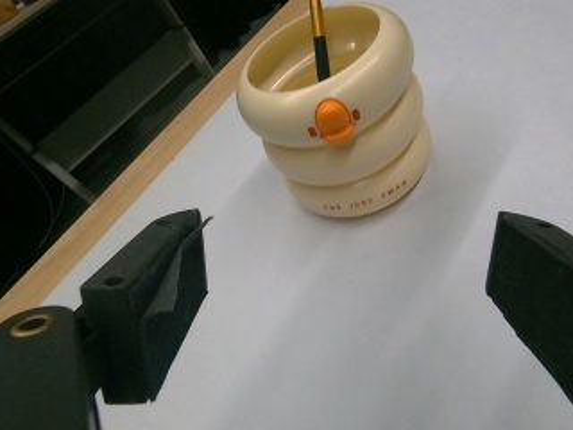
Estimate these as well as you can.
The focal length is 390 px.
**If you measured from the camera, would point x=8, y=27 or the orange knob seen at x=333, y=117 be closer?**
the orange knob seen at x=333, y=117

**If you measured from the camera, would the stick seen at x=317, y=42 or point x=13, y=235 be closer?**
the stick seen at x=317, y=42

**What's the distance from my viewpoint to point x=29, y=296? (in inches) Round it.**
15 inches

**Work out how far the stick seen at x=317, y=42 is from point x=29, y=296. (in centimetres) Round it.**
34 centimetres

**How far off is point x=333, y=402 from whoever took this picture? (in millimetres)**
194 millimetres

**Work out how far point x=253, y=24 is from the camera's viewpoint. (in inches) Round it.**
89 inches

